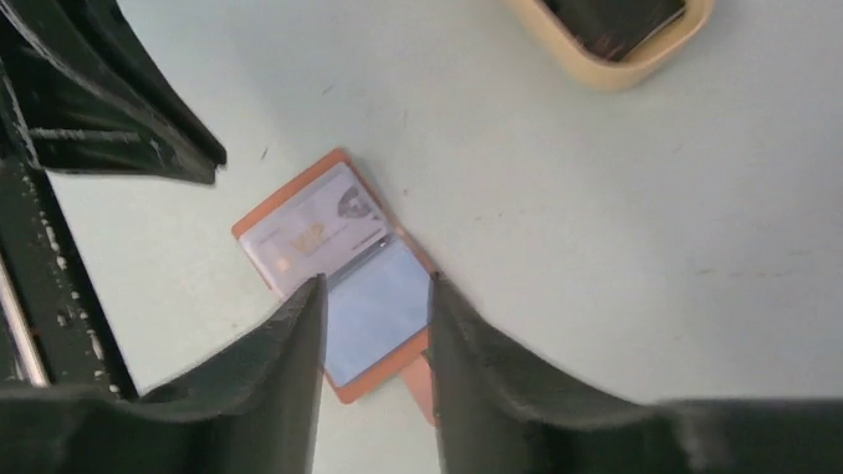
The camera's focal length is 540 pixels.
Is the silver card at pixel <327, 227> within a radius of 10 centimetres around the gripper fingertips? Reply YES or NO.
NO.
